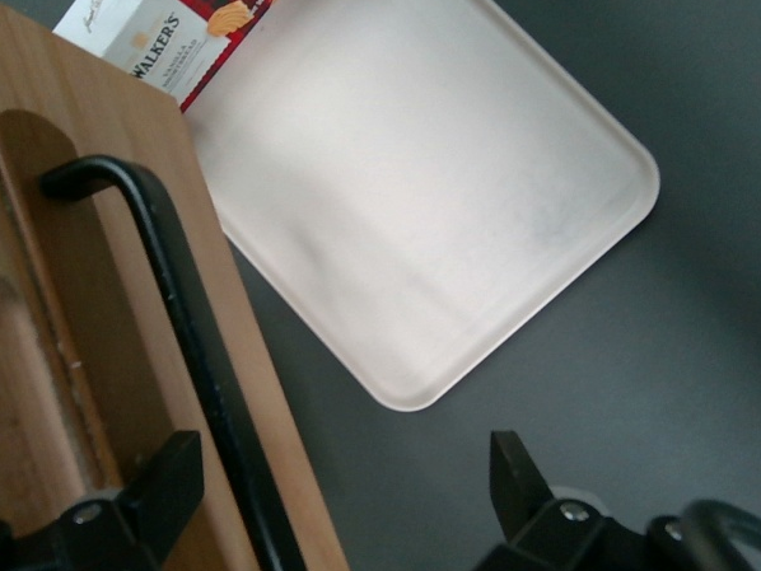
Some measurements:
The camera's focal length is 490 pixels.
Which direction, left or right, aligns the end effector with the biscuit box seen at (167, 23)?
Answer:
To center on the biscuit box seen at (167, 23), the arm must translate left.
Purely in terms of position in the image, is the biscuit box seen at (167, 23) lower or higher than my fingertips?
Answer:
In the image, the biscuit box seen at (167, 23) appears higher than the fingertips.
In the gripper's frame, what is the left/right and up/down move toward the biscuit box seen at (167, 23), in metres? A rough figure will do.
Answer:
In the gripper frame, pointing the fingers straight at the biscuit box seen at (167, 23) calls for a shift of 0.13 m to the left and 0.20 m up.
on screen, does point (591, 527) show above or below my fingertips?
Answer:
Point (591, 527) appears below the fingertips in the camera image.
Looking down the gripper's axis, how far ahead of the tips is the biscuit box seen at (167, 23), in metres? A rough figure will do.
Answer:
The fingertips would draw level with the biscuit box seen at (167, 23) after a forward move of 0.20 m.
